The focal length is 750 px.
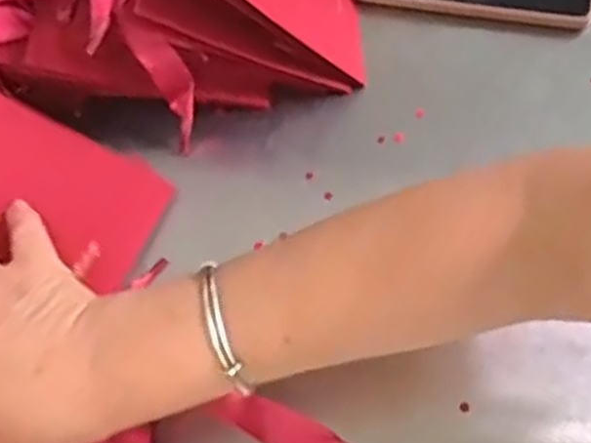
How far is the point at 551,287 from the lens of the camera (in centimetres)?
29.0

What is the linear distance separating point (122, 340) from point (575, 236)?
0.198 meters

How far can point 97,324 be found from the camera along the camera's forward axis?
351 mm

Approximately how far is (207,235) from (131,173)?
5.9cm

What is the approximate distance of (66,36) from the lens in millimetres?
455

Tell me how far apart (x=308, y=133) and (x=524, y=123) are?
0.135 metres

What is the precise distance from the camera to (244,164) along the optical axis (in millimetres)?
468

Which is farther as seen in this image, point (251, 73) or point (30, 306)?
point (251, 73)

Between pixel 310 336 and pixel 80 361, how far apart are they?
0.101 metres

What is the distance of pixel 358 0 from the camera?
49.5 cm

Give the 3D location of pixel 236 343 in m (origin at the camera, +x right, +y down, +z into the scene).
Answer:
(-0.022, 0.050, 0.331)

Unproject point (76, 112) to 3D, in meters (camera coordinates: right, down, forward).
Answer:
(-0.135, -0.072, 0.502)

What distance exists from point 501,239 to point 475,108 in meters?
0.176

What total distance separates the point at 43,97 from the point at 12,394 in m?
0.214

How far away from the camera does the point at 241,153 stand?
1.548 ft

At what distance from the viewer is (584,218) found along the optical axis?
0.271 metres

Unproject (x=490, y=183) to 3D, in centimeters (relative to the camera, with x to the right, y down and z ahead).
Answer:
(7.7, -1.5, 28.4)

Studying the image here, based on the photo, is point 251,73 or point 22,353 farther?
point 251,73

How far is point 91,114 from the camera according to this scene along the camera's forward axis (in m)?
0.503

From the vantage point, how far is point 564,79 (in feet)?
1.462

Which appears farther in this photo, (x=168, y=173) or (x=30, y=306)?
(x=168, y=173)
